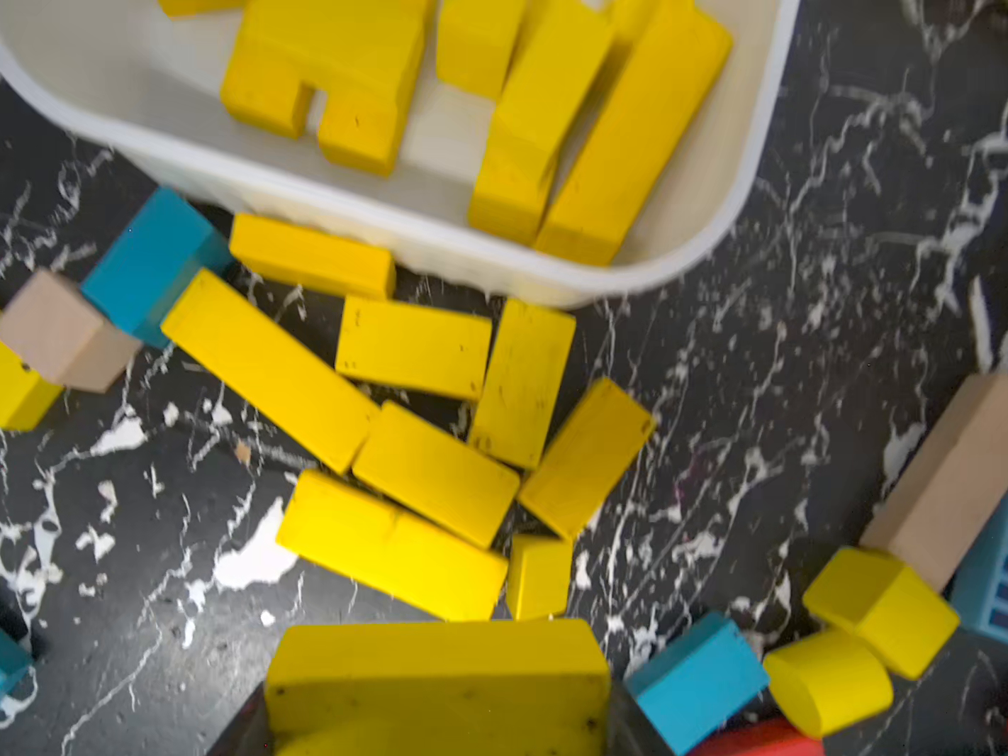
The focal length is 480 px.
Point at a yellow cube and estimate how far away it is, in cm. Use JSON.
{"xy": [867, 592], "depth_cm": 18.9}
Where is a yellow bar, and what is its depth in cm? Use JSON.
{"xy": [215, 323], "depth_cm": 18.8}
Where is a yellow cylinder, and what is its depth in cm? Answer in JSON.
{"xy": [829, 681], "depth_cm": 18.5}
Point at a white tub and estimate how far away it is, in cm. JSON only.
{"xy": [115, 69], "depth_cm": 18.4}
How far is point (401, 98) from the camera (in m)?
0.19
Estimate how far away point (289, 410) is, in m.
0.19
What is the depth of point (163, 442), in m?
0.20
